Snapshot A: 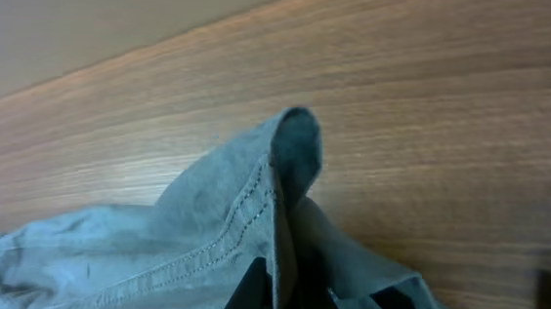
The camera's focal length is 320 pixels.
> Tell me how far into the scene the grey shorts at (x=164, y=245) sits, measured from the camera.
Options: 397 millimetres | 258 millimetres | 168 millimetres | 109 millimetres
258 millimetres
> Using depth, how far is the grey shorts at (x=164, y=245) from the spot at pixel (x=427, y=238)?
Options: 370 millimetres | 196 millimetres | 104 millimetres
196 millimetres
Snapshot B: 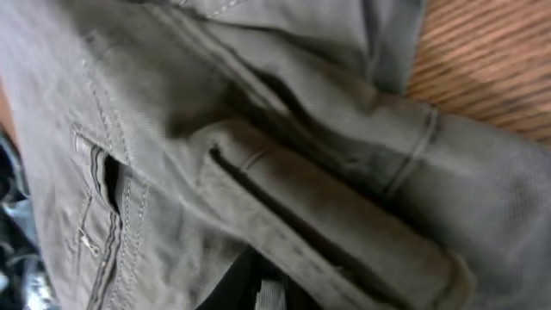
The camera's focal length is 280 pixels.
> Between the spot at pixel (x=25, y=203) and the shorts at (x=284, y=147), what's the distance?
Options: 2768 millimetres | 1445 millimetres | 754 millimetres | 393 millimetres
393 millimetres
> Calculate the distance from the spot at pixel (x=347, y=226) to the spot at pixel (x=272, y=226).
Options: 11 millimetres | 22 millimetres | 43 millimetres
22 millimetres
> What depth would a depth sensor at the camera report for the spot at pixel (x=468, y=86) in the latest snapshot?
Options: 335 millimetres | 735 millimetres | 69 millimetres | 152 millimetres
69 millimetres
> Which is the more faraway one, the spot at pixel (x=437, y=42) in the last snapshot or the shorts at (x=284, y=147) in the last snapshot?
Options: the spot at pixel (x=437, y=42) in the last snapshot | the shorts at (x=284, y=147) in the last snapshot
the shorts at (x=284, y=147) in the last snapshot
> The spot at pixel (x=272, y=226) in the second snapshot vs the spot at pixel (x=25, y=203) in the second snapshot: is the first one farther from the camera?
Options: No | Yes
No
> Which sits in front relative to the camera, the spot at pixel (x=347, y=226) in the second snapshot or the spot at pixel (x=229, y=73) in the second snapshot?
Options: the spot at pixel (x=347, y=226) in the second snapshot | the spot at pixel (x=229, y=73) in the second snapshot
the spot at pixel (x=347, y=226) in the second snapshot
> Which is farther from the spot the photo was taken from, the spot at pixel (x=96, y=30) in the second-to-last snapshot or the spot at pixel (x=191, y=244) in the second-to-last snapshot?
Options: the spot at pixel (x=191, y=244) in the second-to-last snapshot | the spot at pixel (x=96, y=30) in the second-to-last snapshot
the spot at pixel (x=96, y=30) in the second-to-last snapshot
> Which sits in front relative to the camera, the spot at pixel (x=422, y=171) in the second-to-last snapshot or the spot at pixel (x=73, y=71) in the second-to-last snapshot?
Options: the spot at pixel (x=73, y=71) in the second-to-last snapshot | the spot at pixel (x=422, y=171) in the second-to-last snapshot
the spot at pixel (x=422, y=171) in the second-to-last snapshot
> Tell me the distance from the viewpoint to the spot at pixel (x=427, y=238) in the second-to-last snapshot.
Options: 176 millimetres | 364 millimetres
176 millimetres
